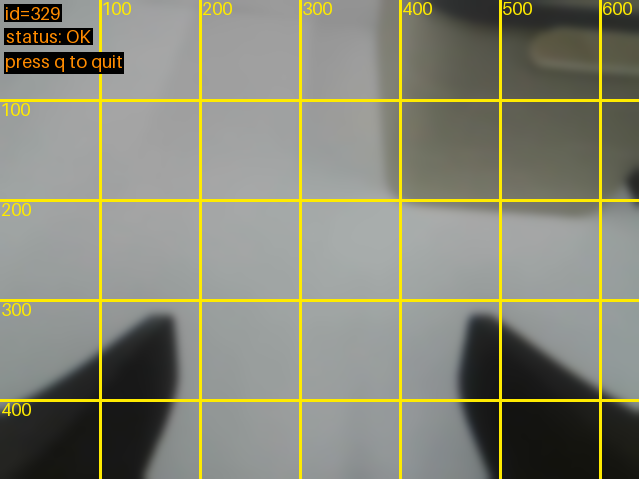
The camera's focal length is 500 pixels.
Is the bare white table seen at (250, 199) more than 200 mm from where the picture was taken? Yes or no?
yes
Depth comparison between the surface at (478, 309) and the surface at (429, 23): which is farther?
surface at (478, 309)
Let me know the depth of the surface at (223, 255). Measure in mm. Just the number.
371
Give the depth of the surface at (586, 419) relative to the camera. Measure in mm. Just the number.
75
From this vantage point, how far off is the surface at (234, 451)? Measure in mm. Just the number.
282
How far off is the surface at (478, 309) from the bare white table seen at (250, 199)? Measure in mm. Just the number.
196
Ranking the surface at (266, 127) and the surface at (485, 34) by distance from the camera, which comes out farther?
surface at (266, 127)
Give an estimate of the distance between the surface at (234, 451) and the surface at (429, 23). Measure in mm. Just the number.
270
